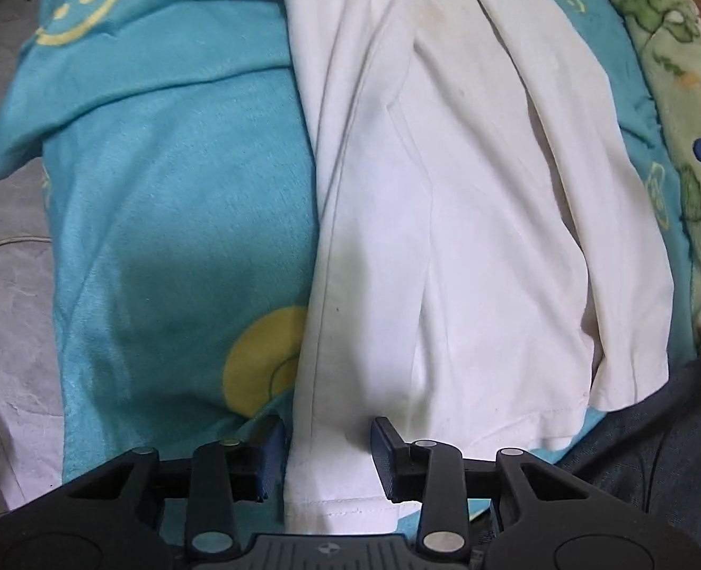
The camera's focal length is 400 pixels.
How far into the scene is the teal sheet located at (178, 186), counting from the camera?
16.1 cm
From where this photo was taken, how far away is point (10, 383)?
39.7 cm
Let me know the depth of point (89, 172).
15.6 cm
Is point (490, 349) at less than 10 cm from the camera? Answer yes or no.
No
